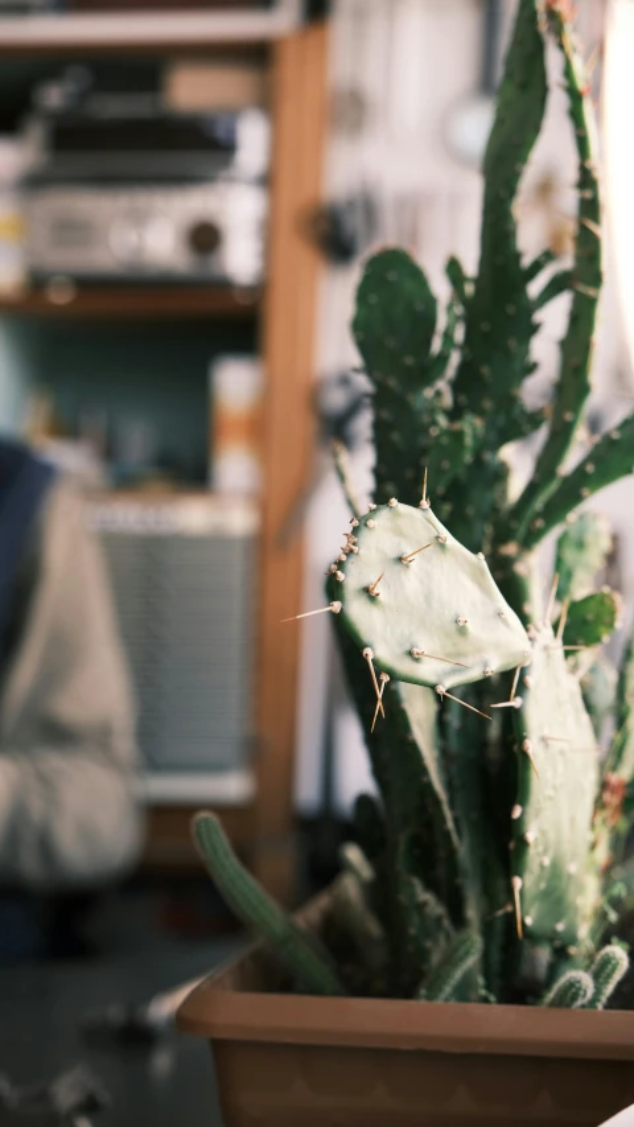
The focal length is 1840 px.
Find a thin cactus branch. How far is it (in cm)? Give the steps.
Position in the image: (580, 287)
Edge pixels: (525, 541), (560, 13)
Size in pixels = sqrt((560 - 525)**2 + (541 - 13)**2) = 529 px
True size ~ 32.2 cm
Distance from the camera = focal length * true size / size in pixels = 1840 * 32.2 / 529 = 112.0 cm
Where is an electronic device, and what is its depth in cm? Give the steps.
Position in the image: (188, 637)
Edge pixels: (169, 497), (206, 798)
Size in pixels = sqrt((206 - 169)**2 + (798 - 497)**2) = 303 px
True size ~ 45.2 cm
Distance from the camera = focal length * true size / size in pixels = 1840 * 45.2 / 303 = 274.5 cm
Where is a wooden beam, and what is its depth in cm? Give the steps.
Position in the image: (287, 426)
Edge pixels: (274, 888), (307, 29)
Size in pixels = sqrt((307 - 274)**2 + (888 - 29)**2) = 860 px
True size ~ 127.5 cm
Distance from the camera = focal length * true size / size in pixels = 1840 * 127.5 / 860 = 272.8 cm
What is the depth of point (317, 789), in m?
2.766
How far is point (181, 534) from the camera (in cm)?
273.4
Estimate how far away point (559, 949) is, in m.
1.108
